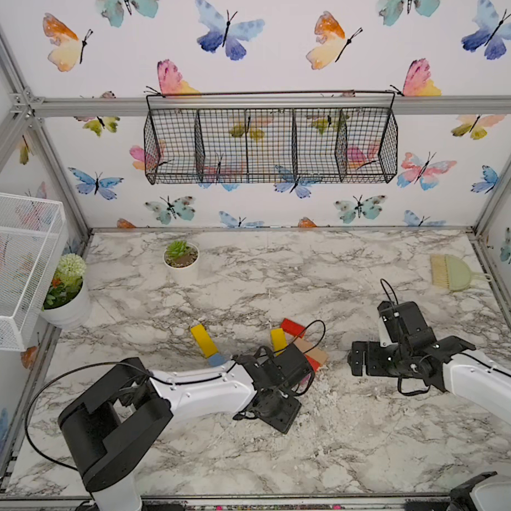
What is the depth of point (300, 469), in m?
0.82
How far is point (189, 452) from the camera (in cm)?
84.2
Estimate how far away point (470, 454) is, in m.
0.84
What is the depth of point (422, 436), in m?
0.86
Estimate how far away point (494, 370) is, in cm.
56.2
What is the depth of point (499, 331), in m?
1.02
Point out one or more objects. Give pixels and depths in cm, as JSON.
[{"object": "yellow block long", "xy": [209, 349], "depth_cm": 98.3}, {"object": "small potted succulent", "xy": [181, 257], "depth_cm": 105.8}]
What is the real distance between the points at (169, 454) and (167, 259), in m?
0.46
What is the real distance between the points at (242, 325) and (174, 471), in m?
0.36
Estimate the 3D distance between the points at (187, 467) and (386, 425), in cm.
41.8
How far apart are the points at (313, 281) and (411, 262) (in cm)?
28.7
